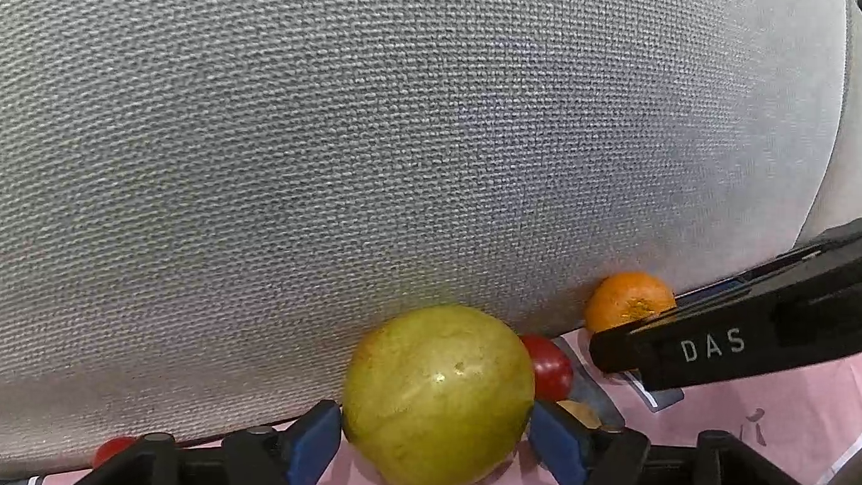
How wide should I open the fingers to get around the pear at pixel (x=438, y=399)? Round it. about 7 cm
